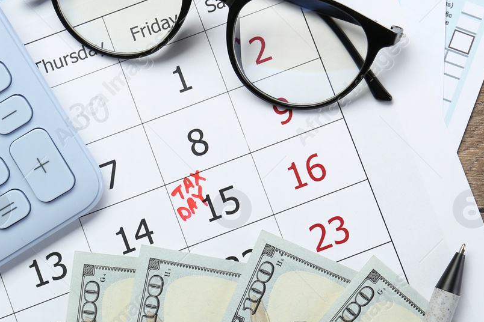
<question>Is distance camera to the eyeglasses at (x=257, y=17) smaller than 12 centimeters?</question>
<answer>No.</answer>
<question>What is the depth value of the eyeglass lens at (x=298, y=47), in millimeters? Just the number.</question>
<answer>289</answer>
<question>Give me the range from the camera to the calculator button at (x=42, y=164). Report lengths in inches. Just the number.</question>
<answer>11</answer>
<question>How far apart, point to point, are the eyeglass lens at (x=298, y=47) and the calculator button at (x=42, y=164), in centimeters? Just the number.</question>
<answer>10</answer>
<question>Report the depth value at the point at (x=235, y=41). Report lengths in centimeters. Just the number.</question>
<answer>29</answer>
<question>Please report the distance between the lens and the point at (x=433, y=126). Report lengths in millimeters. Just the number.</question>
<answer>285</answer>
